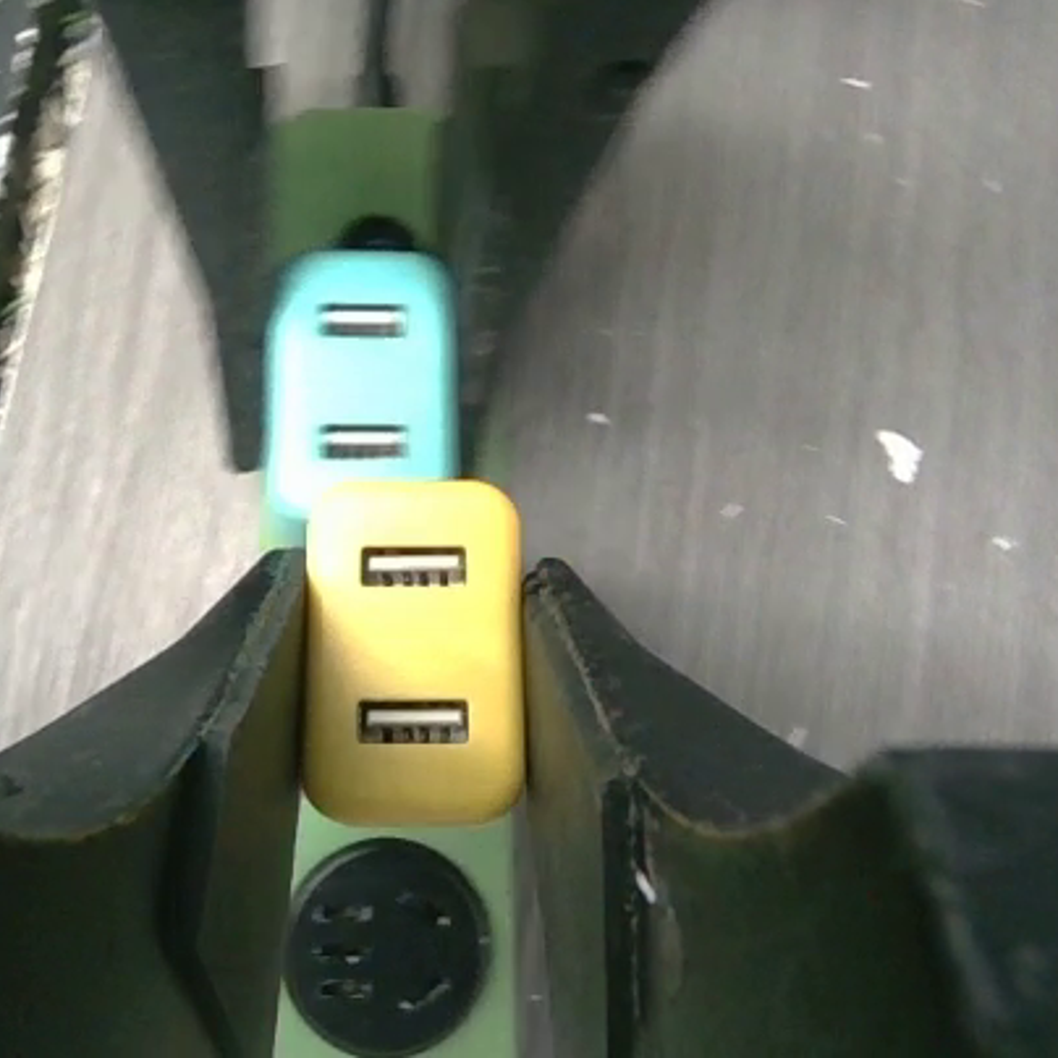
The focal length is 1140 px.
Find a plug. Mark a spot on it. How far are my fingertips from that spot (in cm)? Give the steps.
Where the fingertips would meet: at (411, 581), depth ≈ 14.9 cm
Plug: at (412, 716), depth ≈ 12.8 cm
Ahead = object depth − fingertip depth = 12.8 − 14.9 = -2.1 cm
Right of the fingertips ≈ 0.1 cm
Down from the fingertips ≈ 1.3 cm
Total distance = √(ahead² + right² + down²) = √((-2.1)² + 0.1² + 1.3²) = 2.5 cm
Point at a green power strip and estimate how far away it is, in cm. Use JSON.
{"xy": [352, 155], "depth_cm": 22.0}
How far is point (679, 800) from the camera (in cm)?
6.9
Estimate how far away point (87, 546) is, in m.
0.239
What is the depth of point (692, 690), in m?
0.097
